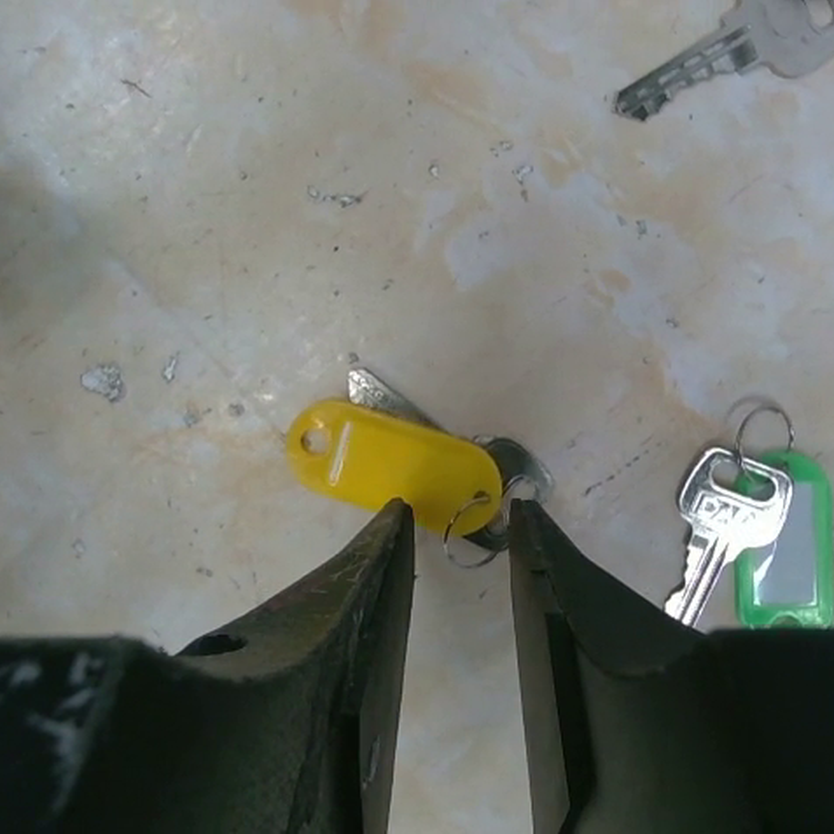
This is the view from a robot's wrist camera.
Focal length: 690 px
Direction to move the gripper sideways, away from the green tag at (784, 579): left.
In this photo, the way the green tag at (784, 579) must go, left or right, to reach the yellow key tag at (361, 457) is left.
